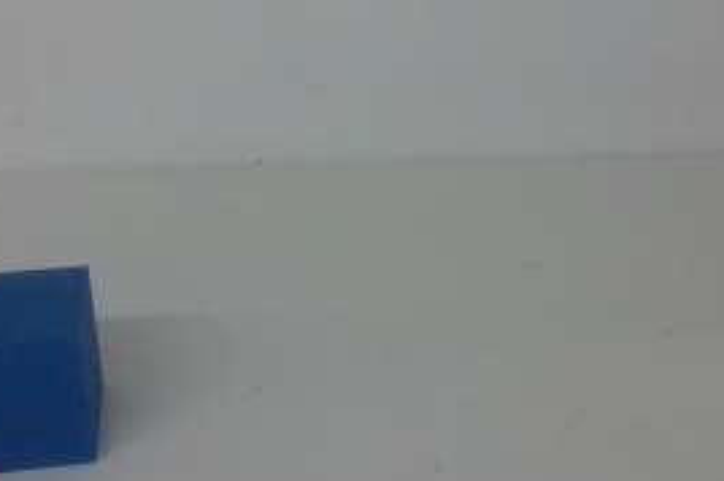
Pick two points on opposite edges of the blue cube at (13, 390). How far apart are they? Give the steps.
True size ~ 6.8 cm
Edges: (1, 274), (21, 468)
Size in pixels = sqrt((21 - 1)**2 + (468 - 274)**2) = 195 px
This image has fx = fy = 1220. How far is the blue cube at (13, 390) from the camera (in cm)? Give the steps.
Distance from the camera = focal length * true size / size in pixels = 1220 * 6.8 / 195 = 42.5 cm
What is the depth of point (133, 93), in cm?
64.1
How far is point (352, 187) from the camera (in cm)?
63.2
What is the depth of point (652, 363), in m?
0.472
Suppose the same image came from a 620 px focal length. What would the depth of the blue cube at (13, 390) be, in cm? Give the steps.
Distance from the camera = focal length * true size / size in pixels = 620 * 6.8 / 195 = 21.6 cm
